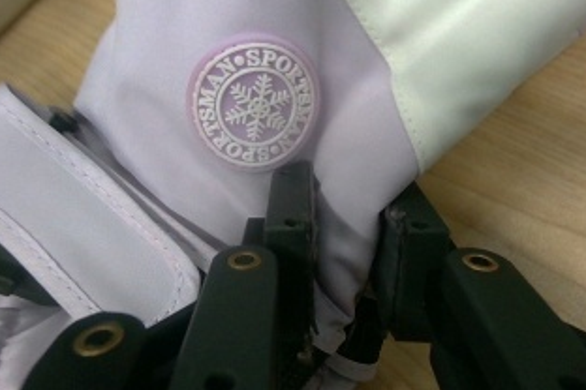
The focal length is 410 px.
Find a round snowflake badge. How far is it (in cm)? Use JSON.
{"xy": [252, 90], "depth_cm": 8.4}
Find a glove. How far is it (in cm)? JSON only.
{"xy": [335, 62], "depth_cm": 8.8}
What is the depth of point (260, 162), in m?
0.090
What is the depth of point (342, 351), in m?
0.095
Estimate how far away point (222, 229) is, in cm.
9.3
